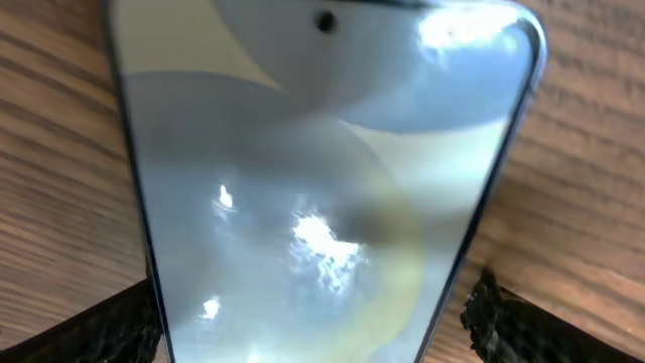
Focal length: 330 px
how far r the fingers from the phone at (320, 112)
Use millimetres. approximately 55 mm
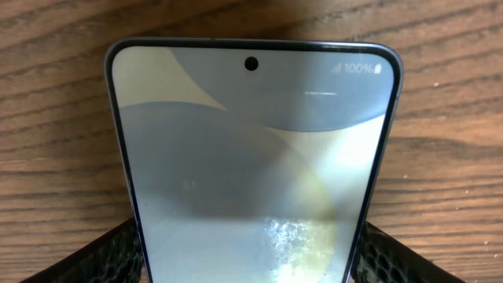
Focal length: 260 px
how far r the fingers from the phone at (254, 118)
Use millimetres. approximately 49 mm
